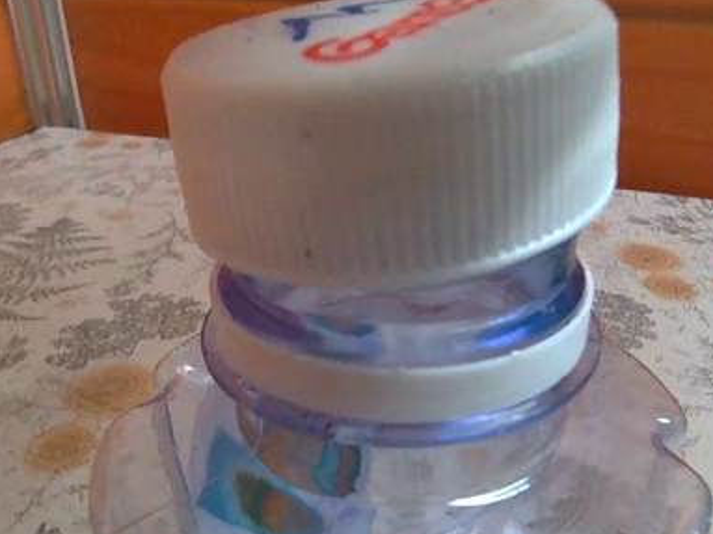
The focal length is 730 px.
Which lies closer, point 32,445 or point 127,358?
point 32,445

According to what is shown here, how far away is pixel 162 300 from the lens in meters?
0.405

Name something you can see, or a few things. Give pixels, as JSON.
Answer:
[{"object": "white cap", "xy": [391, 121]}]

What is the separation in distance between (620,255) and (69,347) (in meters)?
0.327

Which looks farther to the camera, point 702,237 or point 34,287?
point 702,237

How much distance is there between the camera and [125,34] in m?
0.709

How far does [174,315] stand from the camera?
390 mm

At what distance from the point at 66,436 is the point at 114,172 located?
34.0 centimetres

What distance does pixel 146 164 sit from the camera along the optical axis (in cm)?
61.3

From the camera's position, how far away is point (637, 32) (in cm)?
56.0

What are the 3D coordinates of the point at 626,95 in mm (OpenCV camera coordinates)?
(215, -136, 579)

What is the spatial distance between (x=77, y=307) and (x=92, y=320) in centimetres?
1.9

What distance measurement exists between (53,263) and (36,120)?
369 mm

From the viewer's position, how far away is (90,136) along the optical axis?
0.689 metres

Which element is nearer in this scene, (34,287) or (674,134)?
(34,287)

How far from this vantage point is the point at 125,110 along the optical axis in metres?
0.745

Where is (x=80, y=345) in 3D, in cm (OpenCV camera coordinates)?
(-13.7, 3.9, 36.3)

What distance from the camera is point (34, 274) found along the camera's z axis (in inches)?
17.07
